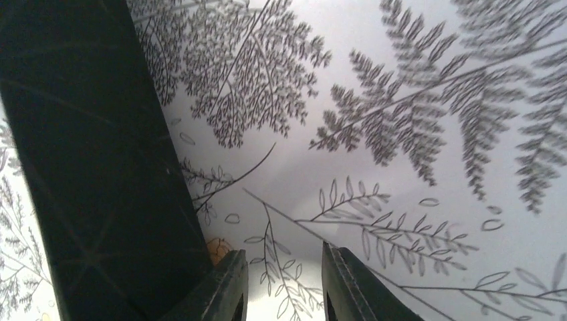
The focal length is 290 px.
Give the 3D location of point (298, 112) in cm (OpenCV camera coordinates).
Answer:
(0.5, -1.8, 10.1)

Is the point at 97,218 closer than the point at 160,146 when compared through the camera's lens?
Yes

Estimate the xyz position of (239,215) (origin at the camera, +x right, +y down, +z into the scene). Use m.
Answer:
(-0.018, 0.021, 0.113)

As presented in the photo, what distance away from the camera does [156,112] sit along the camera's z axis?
124 millimetres

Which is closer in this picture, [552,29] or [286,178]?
[552,29]

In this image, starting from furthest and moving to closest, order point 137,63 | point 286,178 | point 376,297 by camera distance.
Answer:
point 137,63, point 286,178, point 376,297

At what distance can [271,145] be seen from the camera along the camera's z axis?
10.6 centimetres

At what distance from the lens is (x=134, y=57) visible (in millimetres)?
125

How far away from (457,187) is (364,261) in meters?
0.037

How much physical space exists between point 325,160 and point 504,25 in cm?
6.1

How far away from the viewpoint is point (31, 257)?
17.9 cm

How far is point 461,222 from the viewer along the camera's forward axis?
0.271ft

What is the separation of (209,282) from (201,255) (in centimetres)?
5.0

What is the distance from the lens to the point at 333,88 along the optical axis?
95mm

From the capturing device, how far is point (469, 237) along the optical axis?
0.269ft

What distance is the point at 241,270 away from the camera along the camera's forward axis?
0.086 metres
